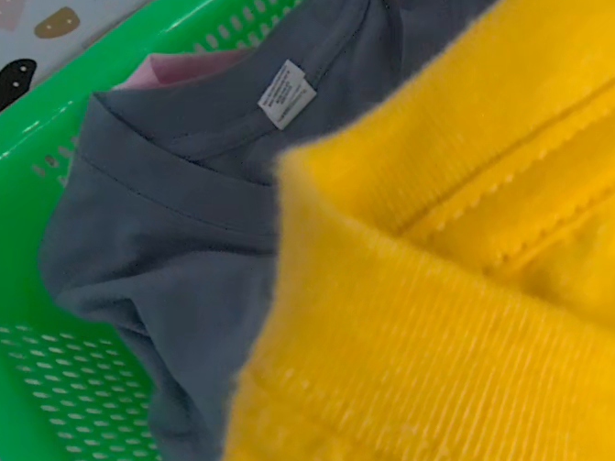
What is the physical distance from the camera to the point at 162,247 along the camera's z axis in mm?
304

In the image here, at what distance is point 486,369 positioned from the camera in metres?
0.06

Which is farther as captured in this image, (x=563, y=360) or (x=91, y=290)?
(x=91, y=290)

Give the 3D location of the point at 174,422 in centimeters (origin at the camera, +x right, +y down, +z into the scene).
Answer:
(-6.1, 8.7, 31.4)

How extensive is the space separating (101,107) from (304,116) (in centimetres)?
8.0

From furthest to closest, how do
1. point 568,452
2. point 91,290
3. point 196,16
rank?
point 196,16 > point 91,290 > point 568,452

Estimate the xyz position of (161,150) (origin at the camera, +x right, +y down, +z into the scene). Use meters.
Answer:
(-0.056, -0.028, 0.304)

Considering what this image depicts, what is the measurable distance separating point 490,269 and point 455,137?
1.5 centimetres

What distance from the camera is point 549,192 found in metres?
0.07

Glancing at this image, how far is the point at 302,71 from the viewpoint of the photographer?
0.31 metres

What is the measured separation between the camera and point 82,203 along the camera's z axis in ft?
1.02

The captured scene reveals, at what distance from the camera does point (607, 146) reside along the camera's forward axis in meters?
0.07

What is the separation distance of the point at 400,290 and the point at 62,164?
0.32m

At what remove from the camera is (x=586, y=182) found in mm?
74

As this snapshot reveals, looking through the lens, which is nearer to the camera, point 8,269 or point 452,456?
point 452,456

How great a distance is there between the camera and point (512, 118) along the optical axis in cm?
7.2

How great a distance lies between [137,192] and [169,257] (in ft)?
0.09

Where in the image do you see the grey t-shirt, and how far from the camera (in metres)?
(198, 219), 0.305 metres
